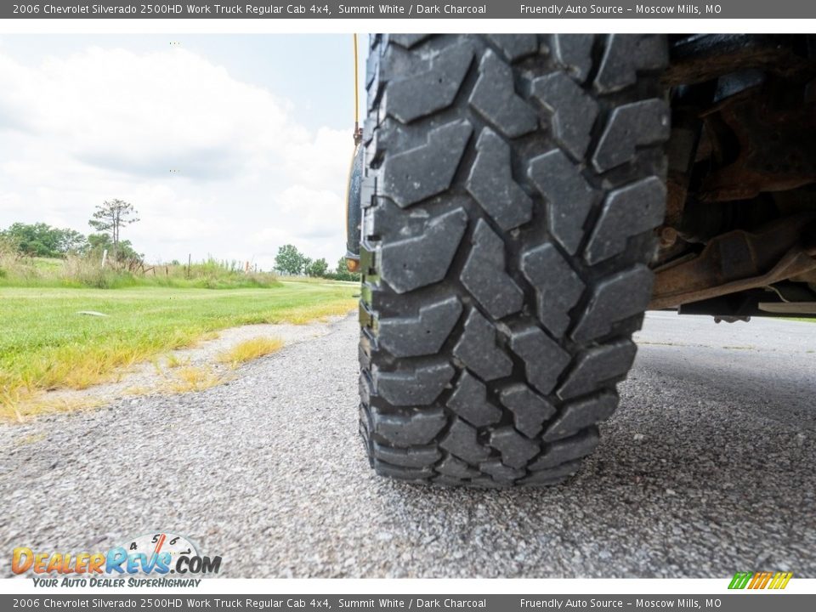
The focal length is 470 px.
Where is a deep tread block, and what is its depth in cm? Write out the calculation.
Pixel: (563, 196)
Edge pixels: (549, 151), (577, 248)
Size in pixels = √((577 - 549)² + (248 - 151)²) = 101 px
True size ≈ 8.8 cm
Depth = focal length × true size / size in pixels = 470 × 8.8 / 101 = 41.0 cm
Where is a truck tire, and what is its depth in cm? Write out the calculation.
Pixel: (506, 248)
Edge pixels: (465, 483), (540, 37)
Size in pixels = √((540 - 465)² + (483 - 37)²) = 452 px
True size ≈ 40.9 cm
Depth = focal length × true size / size in pixels = 470 × 40.9 / 452 = 42.5 cm
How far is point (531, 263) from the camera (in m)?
0.42
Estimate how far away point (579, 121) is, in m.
0.40
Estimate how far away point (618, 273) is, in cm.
43.1
